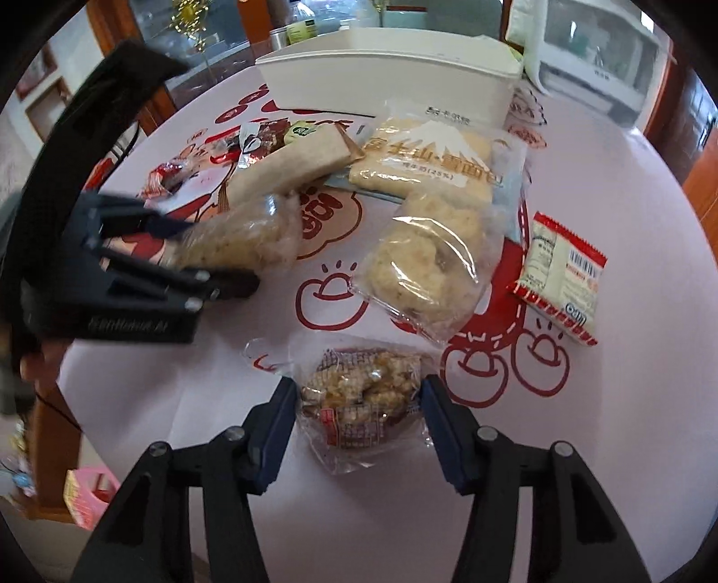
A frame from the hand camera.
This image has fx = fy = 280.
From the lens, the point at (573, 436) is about 10.9cm away.
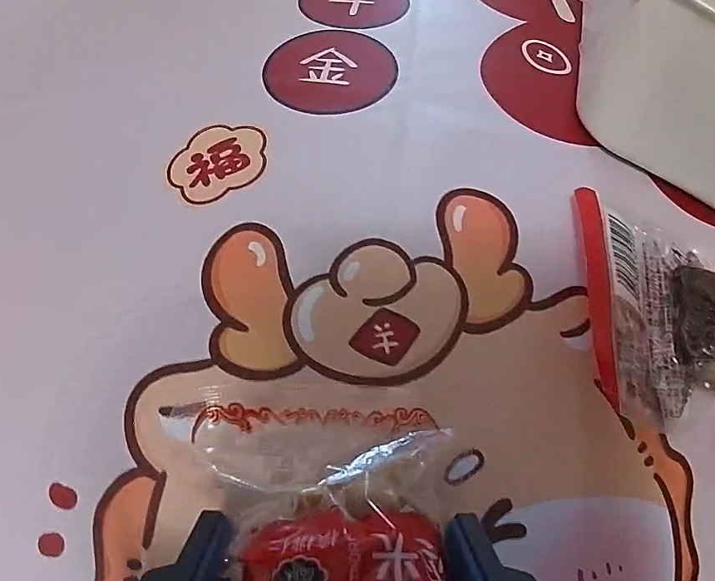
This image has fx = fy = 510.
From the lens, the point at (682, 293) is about 14.3cm away.
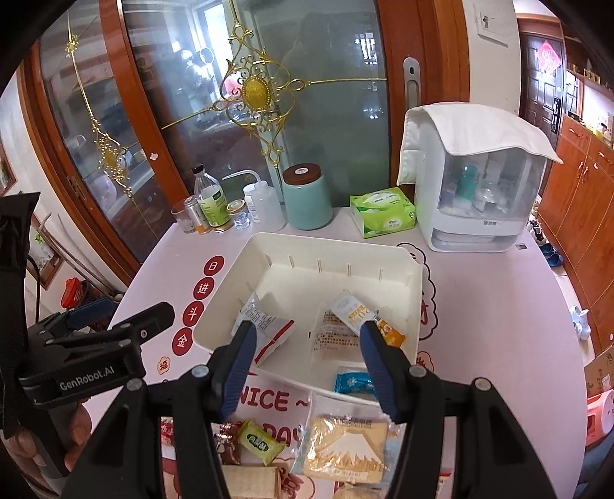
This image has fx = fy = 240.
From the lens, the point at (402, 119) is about 42.1cm away.
